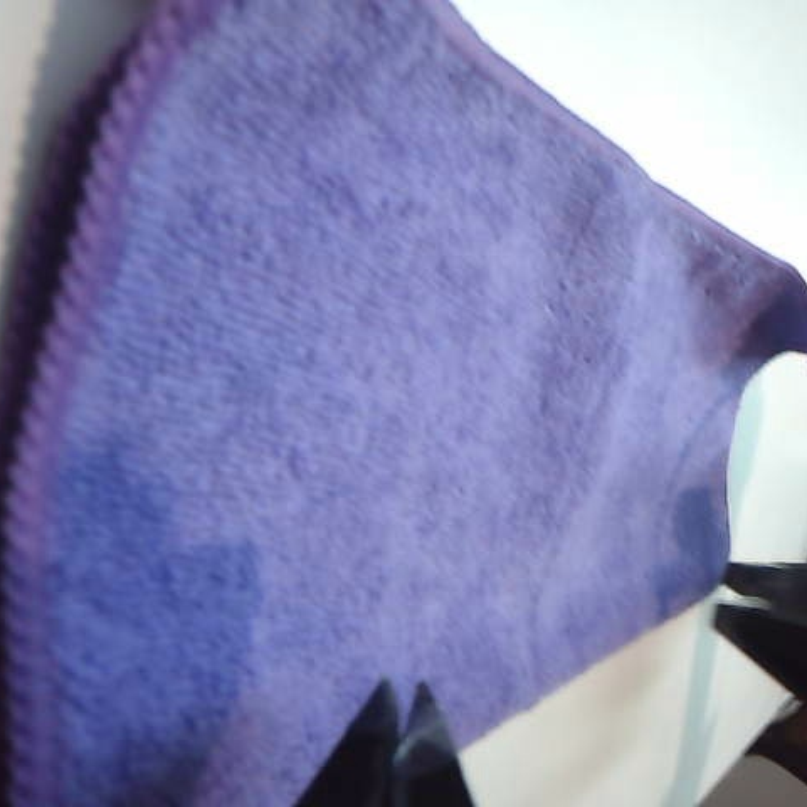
The gripper should point straight at the cloth at pixel (x=397, y=362). How far must it move in each in-plane direction? -> Left by 0.6 cm; up by 1.9 cm
How far must the jaws travel forward to reach the level of the cloth at pixel (x=397, y=362)? -> Roughly 5.9 cm
